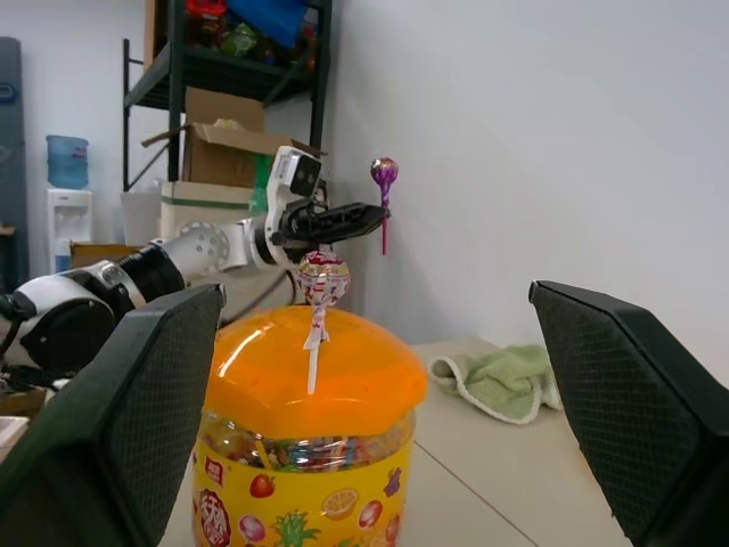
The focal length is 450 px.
- How far away from the viewer does the point at (243, 464) sit? [cm]
= 23.5
- Give an estimate of the distance between the point at (568, 300) and the point at (613, 449). [cm]
= 2.8
- Could you check which is nearer to the camera, the point at (180, 471) or the point at (218, 300)?
= point at (180, 471)
